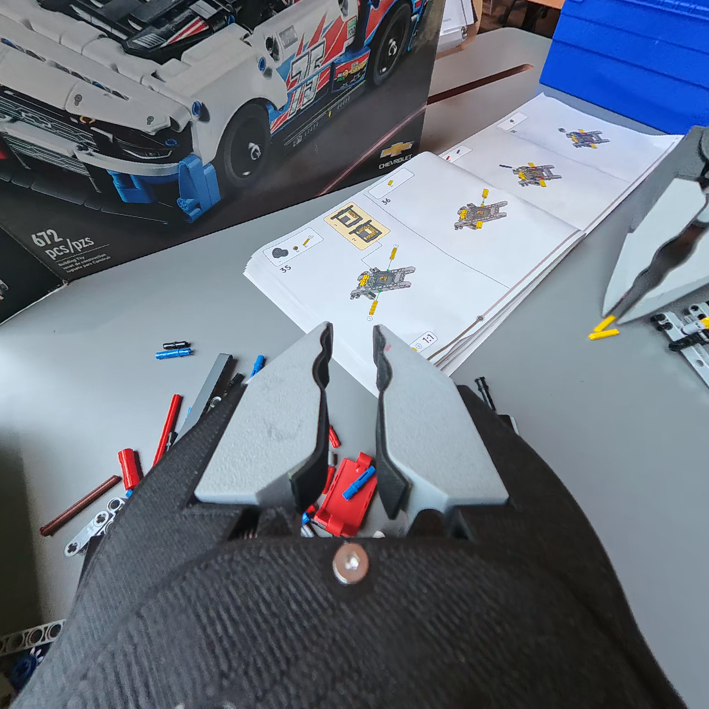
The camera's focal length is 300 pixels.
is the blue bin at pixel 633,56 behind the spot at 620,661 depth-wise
Yes.
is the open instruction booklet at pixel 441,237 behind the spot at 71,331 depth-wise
Yes.
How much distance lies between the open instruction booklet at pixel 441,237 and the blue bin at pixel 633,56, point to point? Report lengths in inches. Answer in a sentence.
A string stretched from the open instruction booklet at pixel 441,237 to the blue bin at pixel 633,56 would measure 16 inches.
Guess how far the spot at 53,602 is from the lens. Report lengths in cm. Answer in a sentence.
The z-distance from the camera to the spot at 53,602 is 15 centimeters.
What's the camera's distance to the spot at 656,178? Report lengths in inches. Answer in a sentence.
From the lens, the spot at 656,178 is about 9 inches away.
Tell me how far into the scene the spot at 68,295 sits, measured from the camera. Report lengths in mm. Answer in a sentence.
In camera coordinates, the spot at 68,295 has a depth of 250 millimeters.
